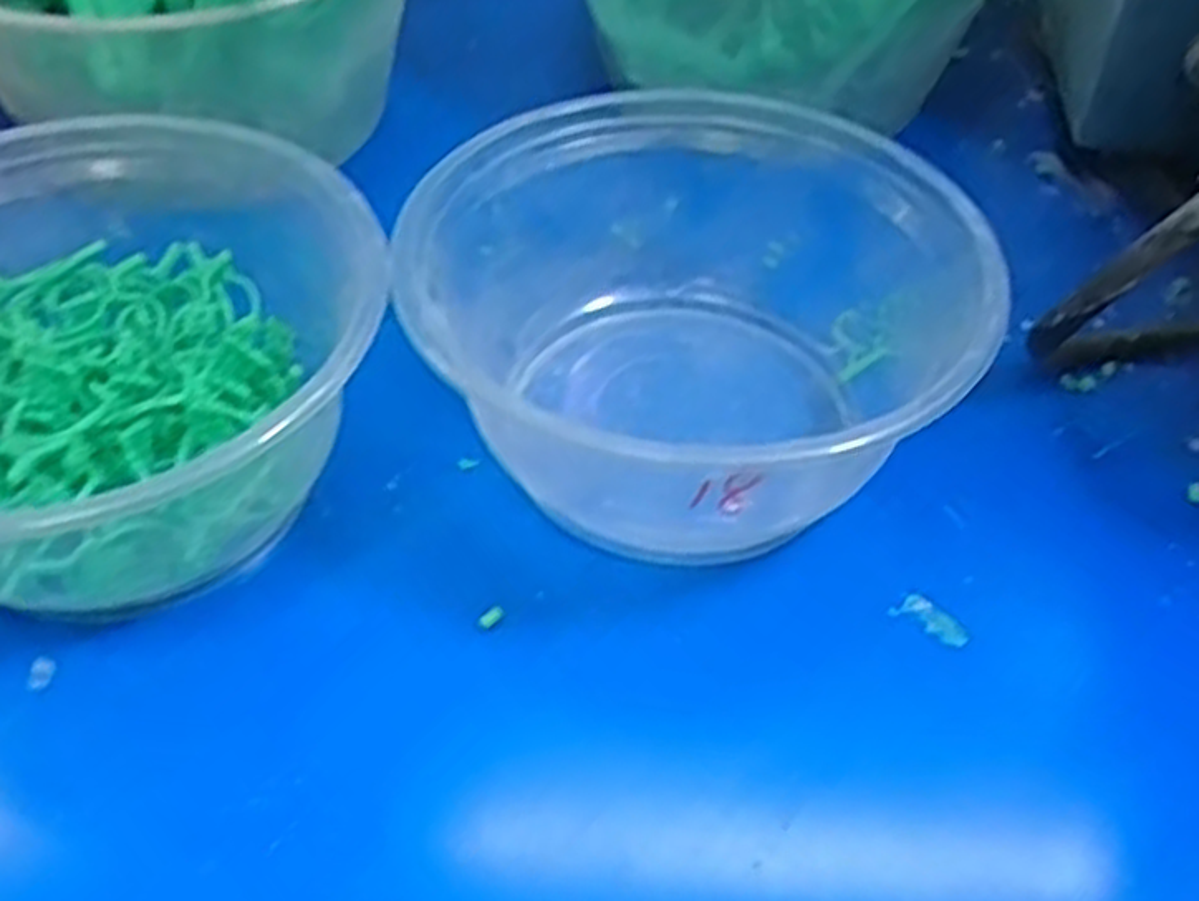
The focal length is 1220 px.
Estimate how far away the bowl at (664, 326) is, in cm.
30.1
